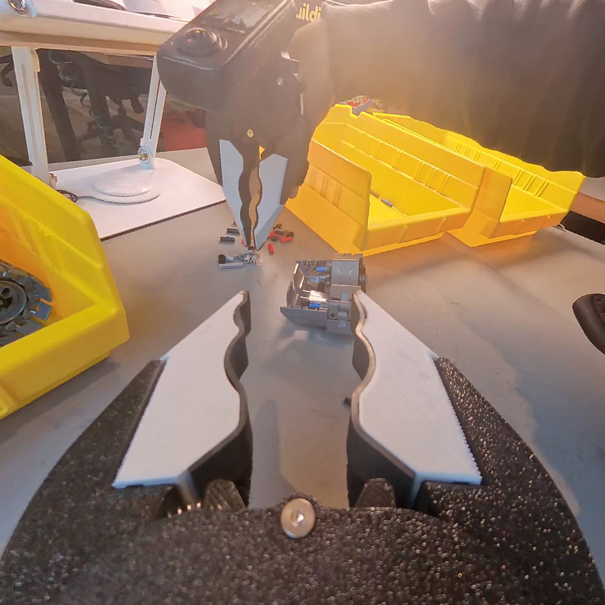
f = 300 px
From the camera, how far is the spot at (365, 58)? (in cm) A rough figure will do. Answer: Approximately 27 centimetres.
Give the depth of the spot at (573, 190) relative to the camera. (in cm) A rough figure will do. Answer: Approximately 49 centimetres.
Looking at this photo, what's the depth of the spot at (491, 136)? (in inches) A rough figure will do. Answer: Approximately 11 inches.
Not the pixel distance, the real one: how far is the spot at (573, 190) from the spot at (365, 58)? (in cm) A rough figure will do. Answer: Approximately 43 centimetres.
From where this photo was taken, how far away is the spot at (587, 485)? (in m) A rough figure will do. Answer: Approximately 0.20 metres.
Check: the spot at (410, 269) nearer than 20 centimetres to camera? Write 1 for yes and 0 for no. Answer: 0
